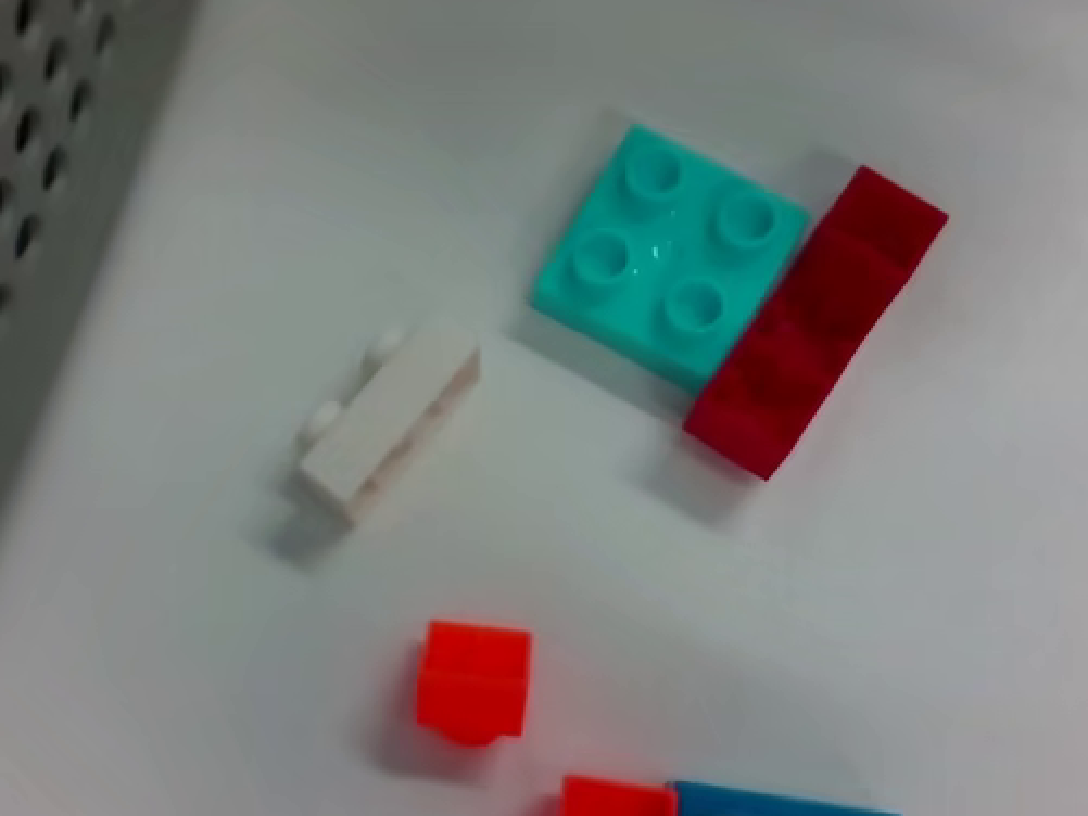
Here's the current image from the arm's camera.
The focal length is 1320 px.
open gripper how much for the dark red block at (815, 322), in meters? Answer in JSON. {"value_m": 0.015}
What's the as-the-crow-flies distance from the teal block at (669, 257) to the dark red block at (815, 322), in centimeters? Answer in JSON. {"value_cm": 2.4}
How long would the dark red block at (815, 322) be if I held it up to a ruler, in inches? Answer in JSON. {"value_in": 1.9}
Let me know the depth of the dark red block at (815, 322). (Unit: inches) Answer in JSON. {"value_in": 7.8}
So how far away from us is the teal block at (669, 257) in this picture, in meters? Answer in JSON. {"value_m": 0.201}
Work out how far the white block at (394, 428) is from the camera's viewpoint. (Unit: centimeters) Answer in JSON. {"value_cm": 19.4}
